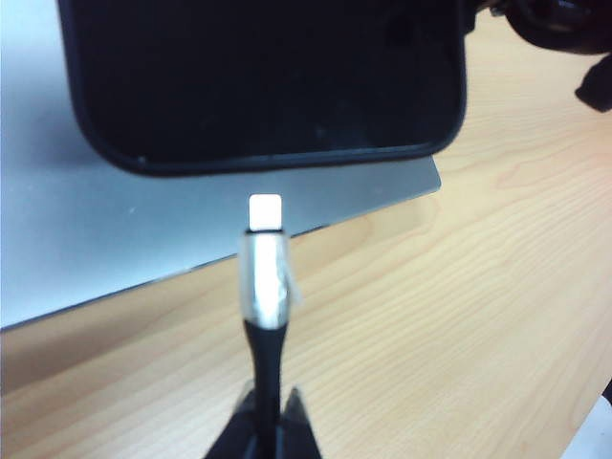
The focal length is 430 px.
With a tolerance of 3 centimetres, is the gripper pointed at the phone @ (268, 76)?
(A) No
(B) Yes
A
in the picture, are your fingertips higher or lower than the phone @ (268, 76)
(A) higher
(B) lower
B
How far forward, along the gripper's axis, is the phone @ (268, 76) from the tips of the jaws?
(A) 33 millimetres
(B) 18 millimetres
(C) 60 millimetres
B
